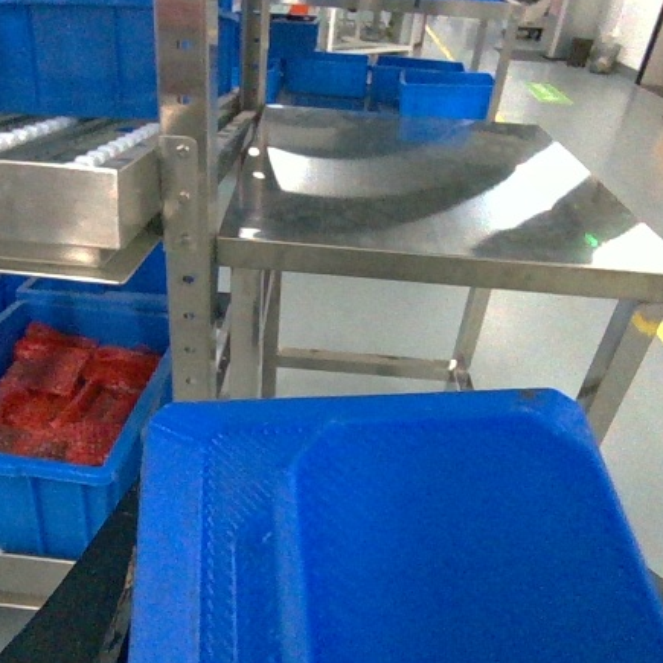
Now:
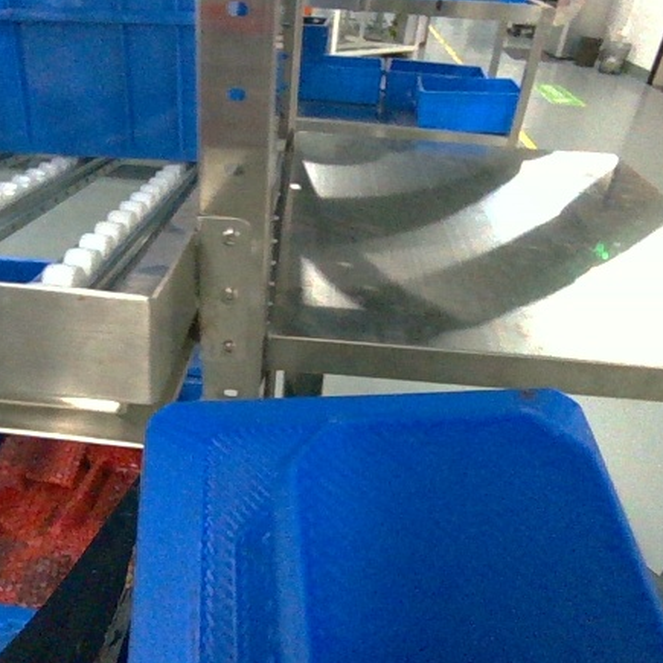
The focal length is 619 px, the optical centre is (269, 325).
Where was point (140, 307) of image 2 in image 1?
[111, 177]
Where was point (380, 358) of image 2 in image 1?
[303, 257]
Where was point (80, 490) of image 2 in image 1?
[76, 398]
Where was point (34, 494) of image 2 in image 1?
[38, 400]
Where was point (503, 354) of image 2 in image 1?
[397, 253]
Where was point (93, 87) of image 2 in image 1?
[89, 59]
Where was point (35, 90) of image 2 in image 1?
[42, 61]
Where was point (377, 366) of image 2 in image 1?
[301, 264]
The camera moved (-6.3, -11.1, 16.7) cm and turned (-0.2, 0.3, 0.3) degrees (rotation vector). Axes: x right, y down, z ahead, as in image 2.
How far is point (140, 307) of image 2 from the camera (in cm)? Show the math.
Match in image 1: (111, 177)
Lens distortion: small
Without the rotation = (111, 177) rotated by (0.2, -0.3, -0.3) degrees = (107, 175)
Parallax in y = 175 − 307 = -132 px
Pixels from centre = 175 − 325 = -150 px
Depth = (focal length × move down − pixels from centre × move ahead) / parallax = (619 × (-11.1) − (-150) × 16.7) / (-132) = (-6870.9 − (-2505)) / (-132) = -4365.9 / (-132) = 33.1 cm
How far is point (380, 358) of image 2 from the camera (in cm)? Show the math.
Match in image 1: (303, 257)
Lens distortion: small
Without the rotation = (303, 257) rotated by (0.2, -0.3, -0.3) degrees = (299, 255)
Parallax in y = 255 − 358 = -103 px
Pixels from centre = 255 − 325 = -70 px
Depth = (focal length × move down − pixels from centre × move ahead) / parallax = (619 × (-11.1) − (-70) × 16.7) / (-103) = (-6870.9 − (-1169)) / (-103) = -5701.9 / (-103) = 55.4 cm
